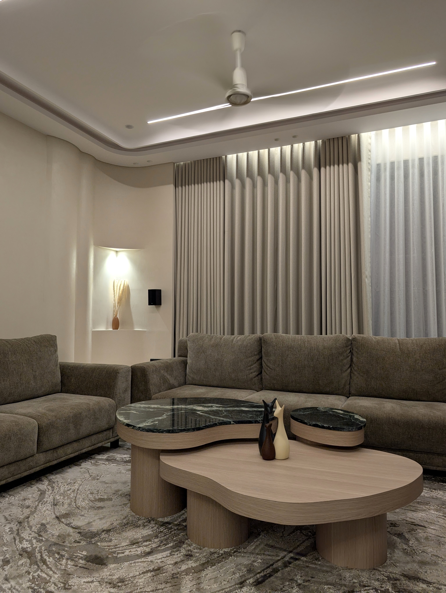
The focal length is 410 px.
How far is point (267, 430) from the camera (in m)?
2.010
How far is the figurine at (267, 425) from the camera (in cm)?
205.1
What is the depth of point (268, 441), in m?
1.960
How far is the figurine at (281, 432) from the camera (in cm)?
200.9
